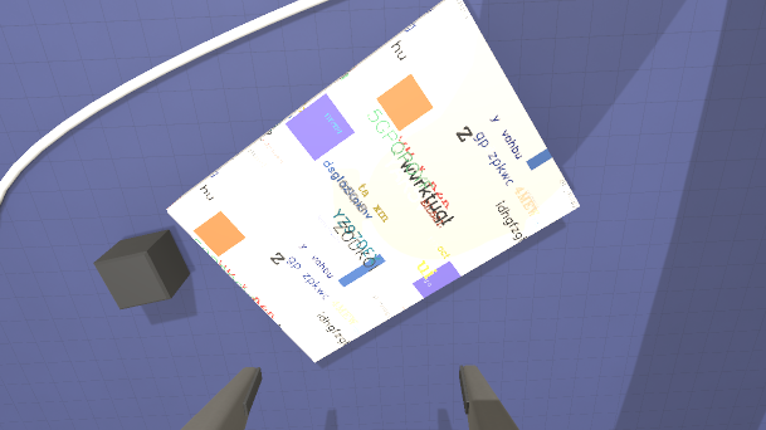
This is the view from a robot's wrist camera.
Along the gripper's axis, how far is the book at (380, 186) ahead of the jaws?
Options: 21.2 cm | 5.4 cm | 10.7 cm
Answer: 10.7 cm
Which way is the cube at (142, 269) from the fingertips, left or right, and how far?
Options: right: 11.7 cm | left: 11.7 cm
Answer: left: 11.7 cm
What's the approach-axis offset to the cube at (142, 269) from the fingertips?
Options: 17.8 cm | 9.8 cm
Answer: 9.8 cm
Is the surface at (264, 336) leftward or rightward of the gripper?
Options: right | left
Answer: left
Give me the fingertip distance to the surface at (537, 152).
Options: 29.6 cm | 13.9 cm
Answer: 13.9 cm
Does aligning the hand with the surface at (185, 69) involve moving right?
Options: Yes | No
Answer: No
